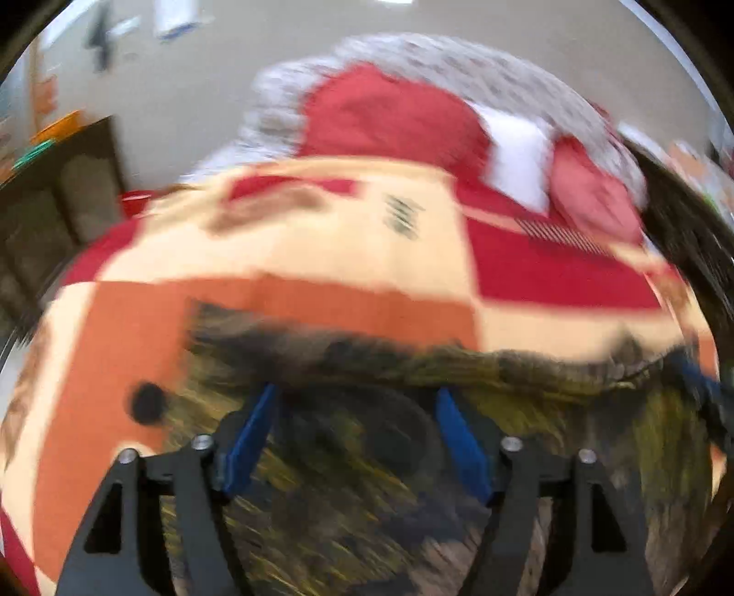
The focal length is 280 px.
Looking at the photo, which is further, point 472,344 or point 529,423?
point 472,344

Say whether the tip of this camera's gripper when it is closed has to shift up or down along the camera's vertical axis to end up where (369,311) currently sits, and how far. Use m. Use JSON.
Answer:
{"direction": "up", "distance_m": 0.035}

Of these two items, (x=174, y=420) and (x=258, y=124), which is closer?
(x=174, y=420)

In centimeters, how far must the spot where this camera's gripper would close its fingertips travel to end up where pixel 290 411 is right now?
3.8

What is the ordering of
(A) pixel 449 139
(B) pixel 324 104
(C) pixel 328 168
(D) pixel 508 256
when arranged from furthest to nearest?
(B) pixel 324 104 > (A) pixel 449 139 > (C) pixel 328 168 > (D) pixel 508 256

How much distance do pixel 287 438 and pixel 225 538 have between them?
9.0 cm

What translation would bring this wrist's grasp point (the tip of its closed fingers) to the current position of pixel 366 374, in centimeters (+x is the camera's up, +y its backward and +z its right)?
(0.3, -1.0, 0.6)

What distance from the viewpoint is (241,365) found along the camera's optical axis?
0.472ft

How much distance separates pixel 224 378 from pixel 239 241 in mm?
131

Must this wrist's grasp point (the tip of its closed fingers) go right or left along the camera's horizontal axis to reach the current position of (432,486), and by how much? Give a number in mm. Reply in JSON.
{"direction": "right", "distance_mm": 40}

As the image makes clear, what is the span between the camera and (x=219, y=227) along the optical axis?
25.4cm

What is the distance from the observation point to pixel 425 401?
0.452 ft

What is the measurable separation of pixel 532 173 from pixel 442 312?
0.584 meters

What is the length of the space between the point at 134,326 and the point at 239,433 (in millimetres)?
167

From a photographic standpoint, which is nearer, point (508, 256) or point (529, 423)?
point (529, 423)

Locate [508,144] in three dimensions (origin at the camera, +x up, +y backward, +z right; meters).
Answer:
(0.379, -0.479, 0.343)

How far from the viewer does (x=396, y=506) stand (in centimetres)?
11.8

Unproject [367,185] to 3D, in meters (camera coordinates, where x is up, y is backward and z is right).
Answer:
(0.142, -0.291, 0.013)

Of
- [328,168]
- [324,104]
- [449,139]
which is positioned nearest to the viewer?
[328,168]

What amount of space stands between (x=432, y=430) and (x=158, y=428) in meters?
0.163

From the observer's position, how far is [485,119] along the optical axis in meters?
0.491

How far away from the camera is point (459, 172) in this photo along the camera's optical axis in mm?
435

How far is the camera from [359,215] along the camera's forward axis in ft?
0.771

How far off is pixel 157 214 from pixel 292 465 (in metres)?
0.346

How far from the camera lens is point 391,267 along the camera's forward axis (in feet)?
0.655

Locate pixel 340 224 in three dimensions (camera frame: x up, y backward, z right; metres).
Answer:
(0.073, -0.224, -0.012)

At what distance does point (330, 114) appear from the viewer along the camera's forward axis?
49.4cm
